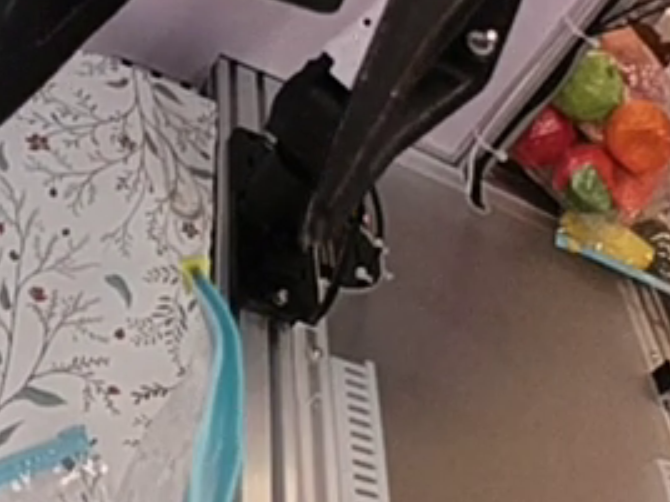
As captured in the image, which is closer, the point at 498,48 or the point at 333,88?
the point at 498,48

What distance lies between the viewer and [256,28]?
0.80 m

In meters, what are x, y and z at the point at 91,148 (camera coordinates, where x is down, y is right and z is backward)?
(-0.078, -0.182, -0.618)

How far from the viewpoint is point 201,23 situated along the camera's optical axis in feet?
2.58

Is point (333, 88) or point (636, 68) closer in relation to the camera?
point (333, 88)

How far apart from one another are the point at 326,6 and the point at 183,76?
64.4 centimetres

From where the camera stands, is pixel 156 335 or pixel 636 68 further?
pixel 636 68

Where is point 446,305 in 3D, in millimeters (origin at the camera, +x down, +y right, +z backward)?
(47, 96, -728)

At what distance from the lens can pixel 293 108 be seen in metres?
0.57

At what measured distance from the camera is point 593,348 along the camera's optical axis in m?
0.82

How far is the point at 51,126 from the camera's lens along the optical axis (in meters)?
0.61

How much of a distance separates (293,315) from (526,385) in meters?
0.23

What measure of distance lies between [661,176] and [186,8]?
0.53 metres

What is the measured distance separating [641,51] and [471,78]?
32.70 inches

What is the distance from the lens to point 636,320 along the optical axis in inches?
35.91

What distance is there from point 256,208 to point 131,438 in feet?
0.73

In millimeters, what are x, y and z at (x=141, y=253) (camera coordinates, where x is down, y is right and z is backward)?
(2, -133, -574)

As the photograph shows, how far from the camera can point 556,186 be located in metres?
0.92

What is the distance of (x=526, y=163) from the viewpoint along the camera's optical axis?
0.93 m

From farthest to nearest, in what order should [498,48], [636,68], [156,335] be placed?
[636,68]
[156,335]
[498,48]

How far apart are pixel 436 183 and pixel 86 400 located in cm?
48.5

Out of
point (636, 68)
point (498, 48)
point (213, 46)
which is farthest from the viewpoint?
point (636, 68)

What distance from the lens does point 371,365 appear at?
62.3 centimetres
